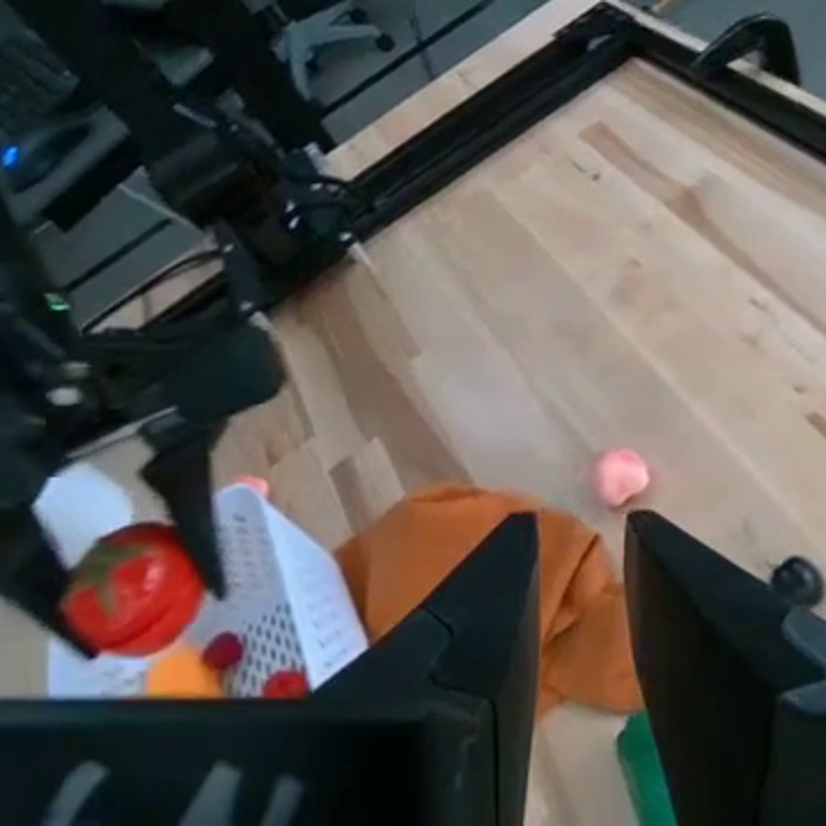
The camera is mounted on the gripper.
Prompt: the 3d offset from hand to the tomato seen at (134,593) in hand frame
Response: 16.5 cm to the left, 11.6 cm down and 15.5 cm forward in the hand's frame.

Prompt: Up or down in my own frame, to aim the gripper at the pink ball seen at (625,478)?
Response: To aim directly at the pink ball seen at (625,478), the end effector must shift, in its own frame, down.

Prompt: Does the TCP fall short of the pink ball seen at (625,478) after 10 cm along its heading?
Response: Yes.

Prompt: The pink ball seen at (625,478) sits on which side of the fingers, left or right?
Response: From what I can see, right.

